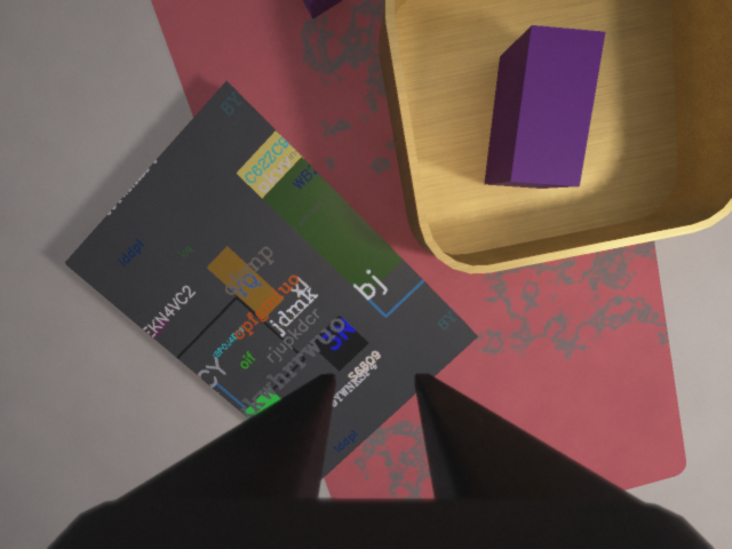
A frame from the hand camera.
### Which is closer to where the photo was taken from, the block seen at column 543, row 108 or the book seen at column 268, row 277?
A) the block
B) the book
A)

### I need the actual distance from the spot at pixel column 94, row 125 to the book seen at column 268, row 277, not the on-screen one.
A) 47.6 cm
B) 7.5 cm
C) 13.9 cm
D) 25.7 cm
C)

### Report the point-to-point distance between the block seen at column 543, row 108 and the tray seen at column 633, row 137.
A) 31.9 cm
B) 16.9 cm
C) 8.9 cm
C)

### How far into the scene is the tray seen at column 633, row 137, counting from the camera?
A) 11.6 cm
B) 24.1 cm
C) 5.6 cm
B)

